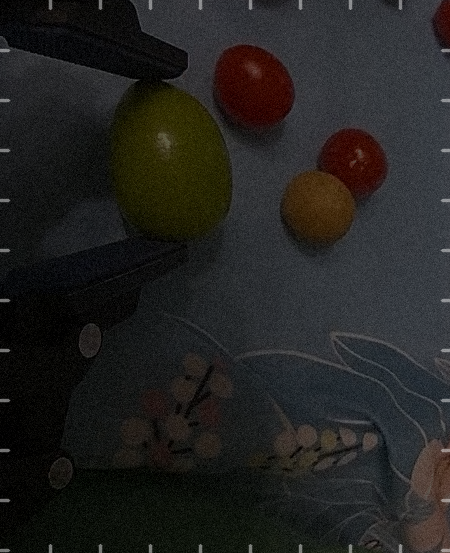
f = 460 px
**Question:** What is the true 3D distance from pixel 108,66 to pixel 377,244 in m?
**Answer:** 0.141m

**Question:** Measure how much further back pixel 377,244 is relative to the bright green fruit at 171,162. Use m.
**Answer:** 0.088m

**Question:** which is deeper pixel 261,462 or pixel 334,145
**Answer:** Pixel 334,145

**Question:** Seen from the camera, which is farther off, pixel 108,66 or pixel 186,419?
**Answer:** Pixel 186,419

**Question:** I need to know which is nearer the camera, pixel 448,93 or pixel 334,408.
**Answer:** Pixel 334,408

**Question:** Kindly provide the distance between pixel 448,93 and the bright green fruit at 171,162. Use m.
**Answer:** 0.186m

